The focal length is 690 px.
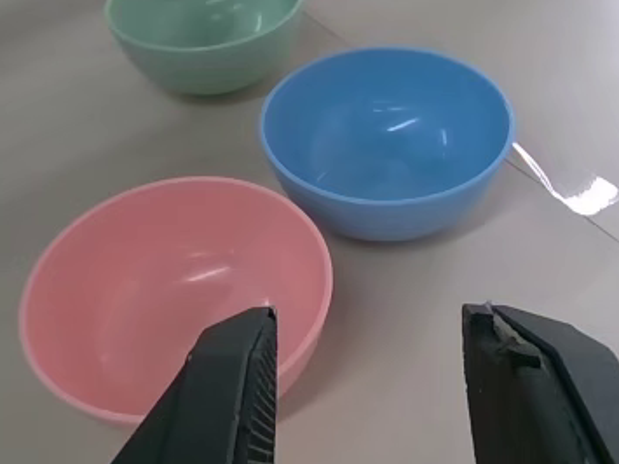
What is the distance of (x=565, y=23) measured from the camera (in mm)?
518

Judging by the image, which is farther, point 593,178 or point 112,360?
point 593,178

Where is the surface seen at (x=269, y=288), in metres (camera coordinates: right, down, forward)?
(-0.019, 0.027, 0.330)

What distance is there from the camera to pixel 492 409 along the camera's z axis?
3.25 inches

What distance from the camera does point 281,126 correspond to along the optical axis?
0.366 meters

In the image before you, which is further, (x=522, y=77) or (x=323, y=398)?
(x=522, y=77)

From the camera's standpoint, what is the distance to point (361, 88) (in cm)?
40.1

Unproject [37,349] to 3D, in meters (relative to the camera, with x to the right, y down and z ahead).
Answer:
(-0.105, 0.045, 0.263)

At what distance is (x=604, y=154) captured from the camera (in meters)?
0.416

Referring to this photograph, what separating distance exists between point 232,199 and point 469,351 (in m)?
0.238

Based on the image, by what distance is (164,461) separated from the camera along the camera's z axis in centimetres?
6.4

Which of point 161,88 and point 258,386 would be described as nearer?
point 258,386

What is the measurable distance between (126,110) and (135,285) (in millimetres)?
179

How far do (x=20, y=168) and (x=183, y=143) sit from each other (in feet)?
0.339

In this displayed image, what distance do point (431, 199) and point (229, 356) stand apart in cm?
24.7

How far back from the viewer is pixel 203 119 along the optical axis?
1.488 feet

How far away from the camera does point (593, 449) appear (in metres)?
0.064

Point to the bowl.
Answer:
(204, 9)
